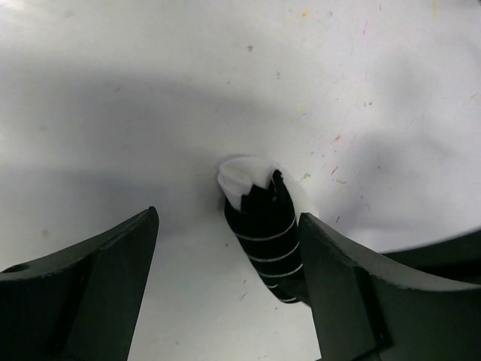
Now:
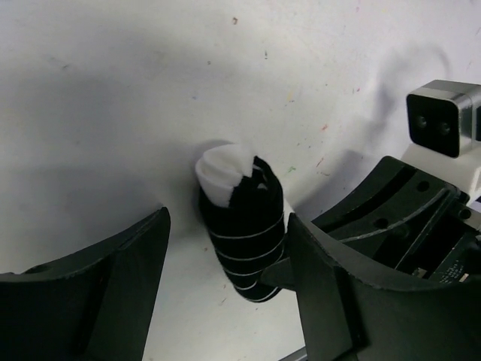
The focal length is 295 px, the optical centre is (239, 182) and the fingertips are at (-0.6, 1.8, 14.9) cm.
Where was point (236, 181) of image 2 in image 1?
[247, 189]
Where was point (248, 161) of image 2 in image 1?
[260, 171]
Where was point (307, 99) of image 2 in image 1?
[318, 112]
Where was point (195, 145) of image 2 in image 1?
[217, 154]
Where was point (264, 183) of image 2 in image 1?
[274, 193]
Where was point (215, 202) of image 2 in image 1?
[234, 206]
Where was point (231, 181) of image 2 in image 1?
[241, 189]
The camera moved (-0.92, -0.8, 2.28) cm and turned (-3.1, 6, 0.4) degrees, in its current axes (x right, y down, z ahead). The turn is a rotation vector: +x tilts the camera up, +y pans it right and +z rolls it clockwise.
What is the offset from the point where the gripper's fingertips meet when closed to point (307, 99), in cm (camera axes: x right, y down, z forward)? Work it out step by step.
Same point in image 1: (318, 112)
Lens distortion: small
Corrected for the turn = (318, 112) rotated by (3.1, -6, -0.4) degrees = (286, 96)
Shift in x = 286 - 307 = -21 px
Pixels from centre = 286 - 239 = 47 px
Depth = (focal length · move right - pixels from centre · move ahead) / shift = (295 · (-0.92) - 47 · 2.28) / (-21) = (-271.4 - 107.16) / (-21) = -378.56 / (-21) = 18.0 cm
Right of the camera = (x - centre x) · depth / focal length = (307 - 239) · 18.0 / 295 = 4.1 cm
Down from the camera = (y - centre y) · depth / focal length = (99 - 182) · 18.0 / 295 = -5.1 cm
Offset = (right, down, depth) - fingertips = (4.1, -5.1, 18.0) - (-0.6, 1.8, 14.9) = (4.7, -6.9, 3.1) cm
Between the fingers? no
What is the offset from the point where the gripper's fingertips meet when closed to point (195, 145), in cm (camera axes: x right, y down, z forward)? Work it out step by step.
Same point in image 1: (217, 154)
Lens distortion: small
Corrected for the turn = (217, 154) rotated by (3.1, -6, -0.4) degrees = (185, 138)
Shift in x = 185 - 195 = -10 px
Pixels from centre = 185 - 239 = -54 px
Depth = (focal length · move right - pixels from centre · move ahead) / shift = (295 · (-0.92) - (-54) · 2.28) / (-10) = (-271.4 - (-123.12)) / (-10) = -148.28 / (-10) = 14.8 cm
Right of the camera = (x - centre x) · depth / focal length = (195 - 239) · 14.8 / 295 = -2.2 cm
Down from the camera = (y - centre y) · depth / focal length = (145 - 182) · 14.8 / 295 = -1.9 cm
Offset = (right, down, depth) - fingertips = (-2.2, -1.9, 14.8) - (-0.6, 1.8, 14.9) = (-1.6, -3.7, -0.1) cm
Between the fingers? no
